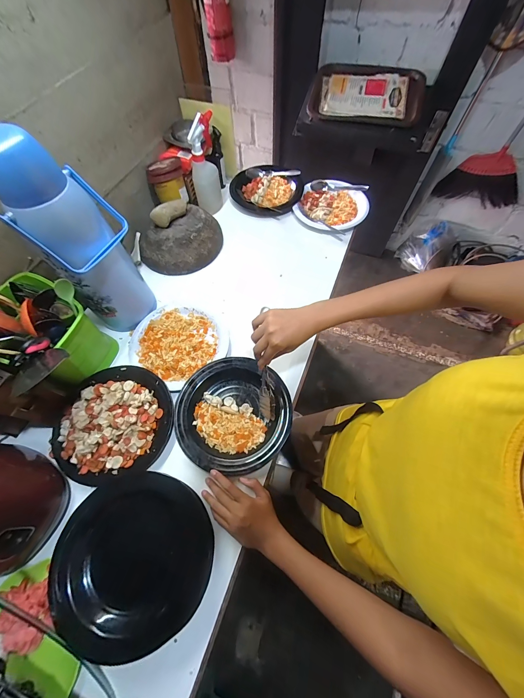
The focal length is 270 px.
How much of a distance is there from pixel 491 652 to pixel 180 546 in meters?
0.395

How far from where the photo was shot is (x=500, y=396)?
20.3 centimetres

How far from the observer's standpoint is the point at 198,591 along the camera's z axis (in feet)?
1.327

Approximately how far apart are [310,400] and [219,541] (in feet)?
3.107

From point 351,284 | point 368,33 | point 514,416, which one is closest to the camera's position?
point 514,416

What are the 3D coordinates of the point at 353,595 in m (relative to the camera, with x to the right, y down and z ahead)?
(0.114, 0.307, 0.336)

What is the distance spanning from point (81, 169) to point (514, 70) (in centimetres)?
147.8

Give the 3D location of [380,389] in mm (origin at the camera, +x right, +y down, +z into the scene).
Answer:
(635, 216, 1444)

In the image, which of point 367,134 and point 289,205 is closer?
point 289,205

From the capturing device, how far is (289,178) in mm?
866

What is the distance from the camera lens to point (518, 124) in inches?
44.15

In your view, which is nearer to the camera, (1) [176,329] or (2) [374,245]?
(1) [176,329]

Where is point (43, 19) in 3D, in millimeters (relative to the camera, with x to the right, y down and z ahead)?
(-337, -509, 417)

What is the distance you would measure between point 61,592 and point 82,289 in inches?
18.86

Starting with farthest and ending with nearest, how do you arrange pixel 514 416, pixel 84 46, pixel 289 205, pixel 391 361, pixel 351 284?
pixel 351 284 > pixel 391 361 > pixel 289 205 > pixel 84 46 > pixel 514 416

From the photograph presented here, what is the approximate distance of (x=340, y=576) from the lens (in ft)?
1.196

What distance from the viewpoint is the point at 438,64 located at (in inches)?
40.99

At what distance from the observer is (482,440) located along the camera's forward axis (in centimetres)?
20.1

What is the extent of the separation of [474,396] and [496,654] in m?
0.157

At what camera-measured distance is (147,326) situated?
2.085 ft

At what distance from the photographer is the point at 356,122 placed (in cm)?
101.1

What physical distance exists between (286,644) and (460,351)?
161.4cm

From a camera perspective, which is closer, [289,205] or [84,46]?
[84,46]
